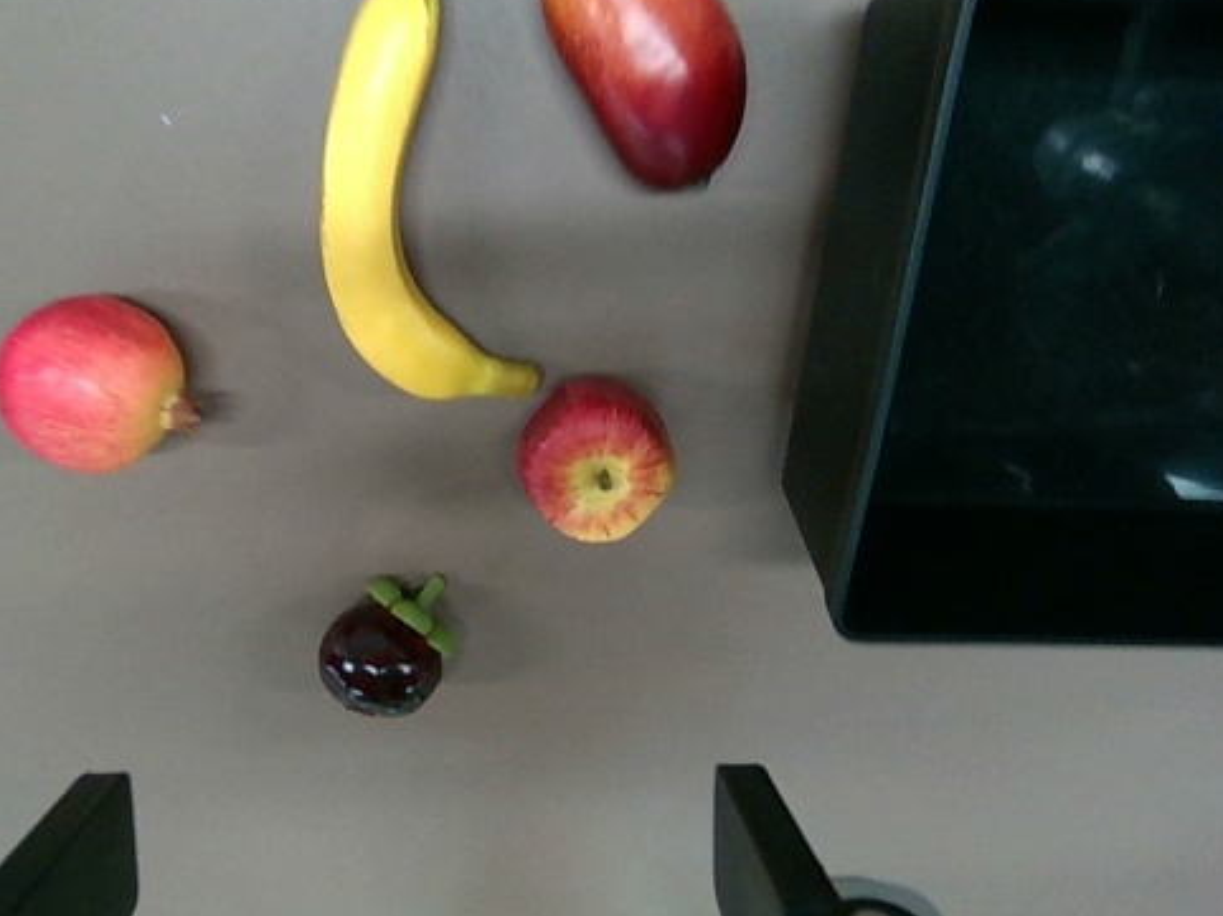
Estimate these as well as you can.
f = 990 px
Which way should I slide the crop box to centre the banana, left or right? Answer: left
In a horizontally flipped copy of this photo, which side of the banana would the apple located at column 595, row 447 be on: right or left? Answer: left
